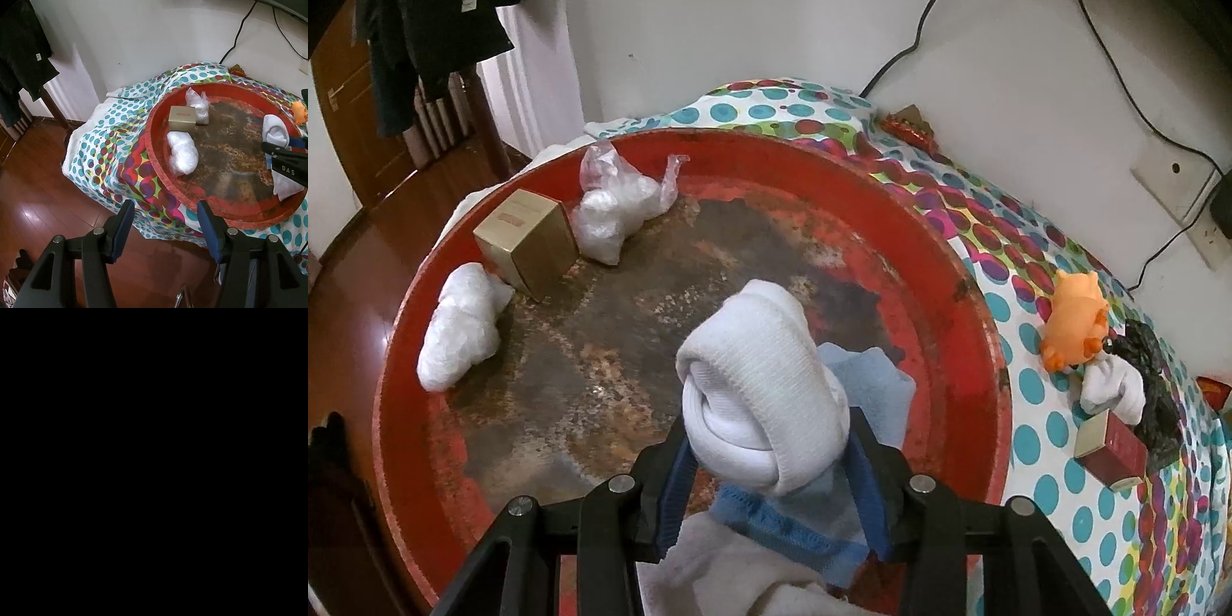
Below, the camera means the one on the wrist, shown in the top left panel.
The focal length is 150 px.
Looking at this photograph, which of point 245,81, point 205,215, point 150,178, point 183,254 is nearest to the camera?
point 205,215

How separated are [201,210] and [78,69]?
962mm

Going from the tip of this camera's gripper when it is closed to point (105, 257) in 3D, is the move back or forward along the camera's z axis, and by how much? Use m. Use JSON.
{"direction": "back", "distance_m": 0.068}

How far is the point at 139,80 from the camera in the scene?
0.638 metres

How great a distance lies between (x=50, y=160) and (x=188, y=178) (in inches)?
56.47

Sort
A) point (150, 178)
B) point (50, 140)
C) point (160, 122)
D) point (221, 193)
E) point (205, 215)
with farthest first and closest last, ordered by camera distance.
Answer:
point (50, 140) > point (160, 122) > point (150, 178) > point (221, 193) > point (205, 215)

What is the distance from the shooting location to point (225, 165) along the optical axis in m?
0.222

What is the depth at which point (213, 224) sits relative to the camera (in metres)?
0.078

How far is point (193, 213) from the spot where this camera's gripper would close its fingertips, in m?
0.087

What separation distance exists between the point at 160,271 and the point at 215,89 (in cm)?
85.1

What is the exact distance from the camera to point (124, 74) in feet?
2.106

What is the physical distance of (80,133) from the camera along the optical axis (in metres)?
0.517

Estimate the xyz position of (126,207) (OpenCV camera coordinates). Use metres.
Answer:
(-0.020, 0.039, 0.100)

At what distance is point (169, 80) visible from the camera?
41.0 cm

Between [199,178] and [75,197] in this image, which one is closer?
[199,178]

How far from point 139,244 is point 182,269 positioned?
0.927ft

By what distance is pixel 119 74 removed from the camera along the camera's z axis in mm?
652

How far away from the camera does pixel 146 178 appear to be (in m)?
0.230

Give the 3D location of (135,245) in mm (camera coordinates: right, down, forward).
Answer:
(-112, 508, 701)

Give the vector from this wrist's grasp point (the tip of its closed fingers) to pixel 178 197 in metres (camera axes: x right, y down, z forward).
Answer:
(0.020, 0.008, 0.039)

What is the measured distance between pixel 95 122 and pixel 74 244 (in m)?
0.575

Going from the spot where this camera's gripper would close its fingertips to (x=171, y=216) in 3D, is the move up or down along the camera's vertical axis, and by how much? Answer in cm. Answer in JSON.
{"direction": "down", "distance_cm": 5.1}

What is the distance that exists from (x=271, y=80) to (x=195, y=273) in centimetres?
96.3

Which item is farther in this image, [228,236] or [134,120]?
[134,120]

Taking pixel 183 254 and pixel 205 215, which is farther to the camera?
pixel 183 254

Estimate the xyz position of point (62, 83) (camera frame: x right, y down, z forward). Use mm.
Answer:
(-707, -545, 854)

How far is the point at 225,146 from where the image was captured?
243mm
